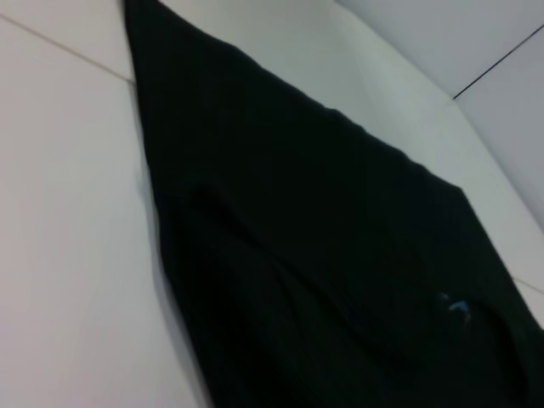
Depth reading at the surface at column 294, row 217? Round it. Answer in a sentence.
From the look of it, the surface at column 294, row 217 is 14 inches from the camera.
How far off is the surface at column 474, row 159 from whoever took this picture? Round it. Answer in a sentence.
In camera coordinates, the surface at column 474, row 159 has a depth of 37 inches.
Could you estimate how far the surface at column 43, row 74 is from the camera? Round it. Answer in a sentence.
The surface at column 43, row 74 sits 11 inches from the camera.
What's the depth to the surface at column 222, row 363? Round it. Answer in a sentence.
In camera coordinates, the surface at column 222, row 363 has a depth of 9 inches.
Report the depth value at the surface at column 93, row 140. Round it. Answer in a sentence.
The distance from the camera to the surface at column 93, row 140 comes out to 11 inches.
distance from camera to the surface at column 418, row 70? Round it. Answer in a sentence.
From the look of it, the surface at column 418, row 70 is 43 inches from the camera.
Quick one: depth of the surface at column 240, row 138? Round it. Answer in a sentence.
The z-distance from the camera to the surface at column 240, row 138 is 15 inches.
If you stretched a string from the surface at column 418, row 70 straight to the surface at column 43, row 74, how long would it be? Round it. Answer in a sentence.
The actual distance between the surface at column 418, row 70 and the surface at column 43, row 74 is close to 37 inches.
